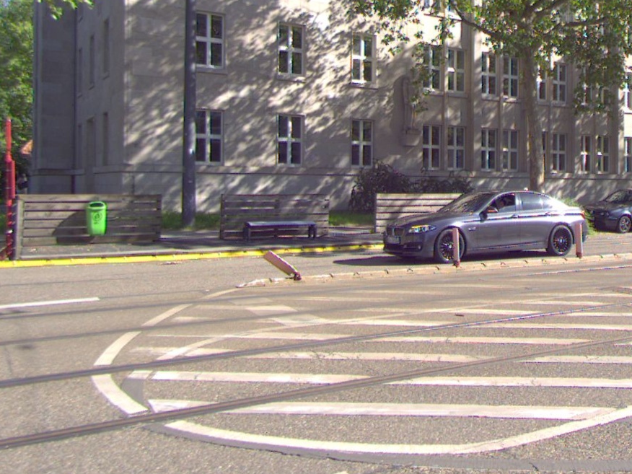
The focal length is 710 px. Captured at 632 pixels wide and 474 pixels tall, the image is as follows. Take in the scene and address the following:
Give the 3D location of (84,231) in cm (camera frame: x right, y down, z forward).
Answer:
(-517, -15, 1743)

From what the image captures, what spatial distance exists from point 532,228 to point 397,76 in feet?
56.0

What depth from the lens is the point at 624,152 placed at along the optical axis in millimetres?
37988

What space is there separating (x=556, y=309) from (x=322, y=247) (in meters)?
10.2

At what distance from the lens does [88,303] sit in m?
9.83

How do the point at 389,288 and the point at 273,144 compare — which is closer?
the point at 389,288

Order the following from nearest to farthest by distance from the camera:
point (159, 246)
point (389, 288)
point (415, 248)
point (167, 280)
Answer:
1. point (389, 288)
2. point (167, 280)
3. point (415, 248)
4. point (159, 246)

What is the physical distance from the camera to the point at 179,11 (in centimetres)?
2662

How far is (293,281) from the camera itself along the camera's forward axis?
11.2 meters

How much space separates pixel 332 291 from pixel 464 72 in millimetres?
24776

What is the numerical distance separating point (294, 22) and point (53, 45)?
14.1 meters

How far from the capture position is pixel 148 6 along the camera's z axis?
85.9 ft

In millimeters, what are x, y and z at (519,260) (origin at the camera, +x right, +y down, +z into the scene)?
(3808, 456, 13019)

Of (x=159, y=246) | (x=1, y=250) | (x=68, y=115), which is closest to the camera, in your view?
(x=1, y=250)

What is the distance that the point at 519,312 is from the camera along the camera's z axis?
26.8ft

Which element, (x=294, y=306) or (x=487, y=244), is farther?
(x=487, y=244)

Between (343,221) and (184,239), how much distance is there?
716cm

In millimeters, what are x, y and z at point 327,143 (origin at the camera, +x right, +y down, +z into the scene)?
(548, -3683, 29467)

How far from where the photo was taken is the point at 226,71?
27558mm

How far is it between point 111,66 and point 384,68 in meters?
10.8

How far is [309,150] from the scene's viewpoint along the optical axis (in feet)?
95.8

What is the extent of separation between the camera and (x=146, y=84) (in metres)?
26.4
